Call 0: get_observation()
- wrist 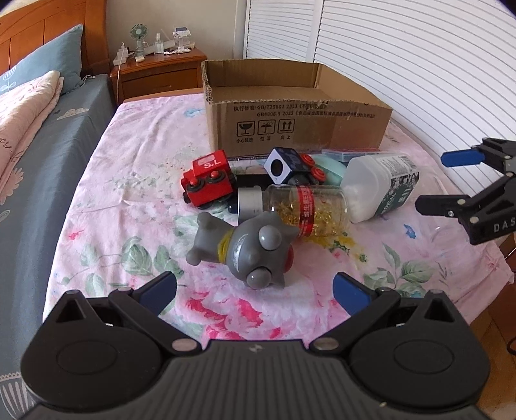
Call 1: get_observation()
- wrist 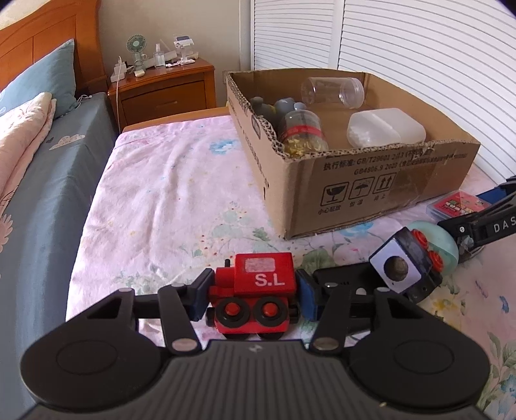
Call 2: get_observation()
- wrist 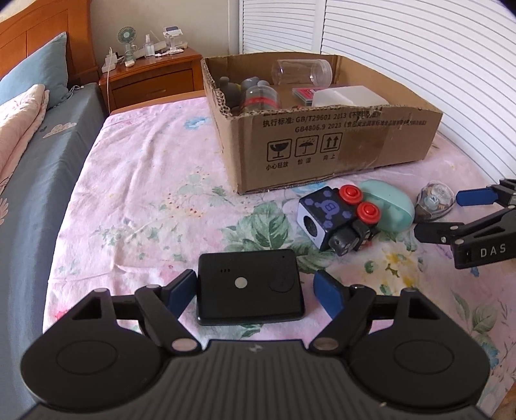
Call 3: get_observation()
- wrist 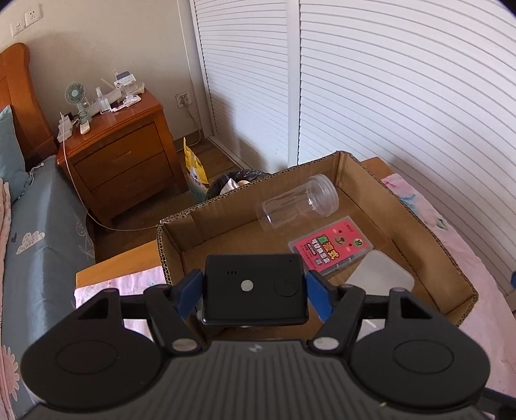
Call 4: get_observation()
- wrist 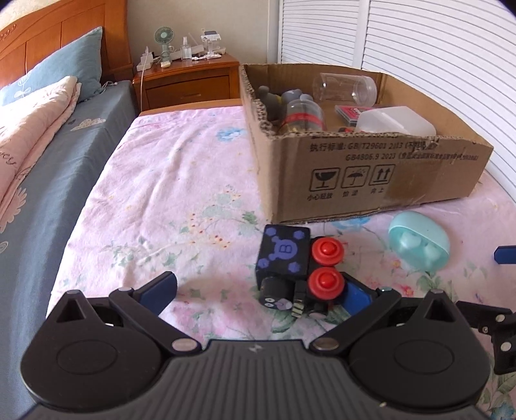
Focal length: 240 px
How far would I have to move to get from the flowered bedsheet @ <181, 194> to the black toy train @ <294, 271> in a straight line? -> Roughly 137 mm
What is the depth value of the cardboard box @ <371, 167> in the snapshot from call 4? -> Roughly 152 mm
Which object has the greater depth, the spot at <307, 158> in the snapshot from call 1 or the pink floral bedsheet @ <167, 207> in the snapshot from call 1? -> The pink floral bedsheet @ <167, 207> in the snapshot from call 1
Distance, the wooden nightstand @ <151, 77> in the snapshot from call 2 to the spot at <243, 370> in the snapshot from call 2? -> Roughly 1118 mm
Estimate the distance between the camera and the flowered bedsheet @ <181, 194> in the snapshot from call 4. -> Roughly 212 mm
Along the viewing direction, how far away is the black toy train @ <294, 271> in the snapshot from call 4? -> Roughly 117 mm
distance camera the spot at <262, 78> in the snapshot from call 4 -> Roughly 314 mm
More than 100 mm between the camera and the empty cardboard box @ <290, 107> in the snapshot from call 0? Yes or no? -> Yes
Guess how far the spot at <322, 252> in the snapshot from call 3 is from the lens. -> Roughly 259 mm
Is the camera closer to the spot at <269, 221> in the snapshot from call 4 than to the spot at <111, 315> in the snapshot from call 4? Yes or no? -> No
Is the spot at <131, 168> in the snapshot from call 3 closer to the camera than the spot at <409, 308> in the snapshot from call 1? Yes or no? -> No
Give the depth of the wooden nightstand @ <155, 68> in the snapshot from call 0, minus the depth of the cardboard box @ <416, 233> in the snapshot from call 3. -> 674 mm
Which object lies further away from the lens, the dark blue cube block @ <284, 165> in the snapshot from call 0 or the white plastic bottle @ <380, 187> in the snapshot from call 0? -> The dark blue cube block
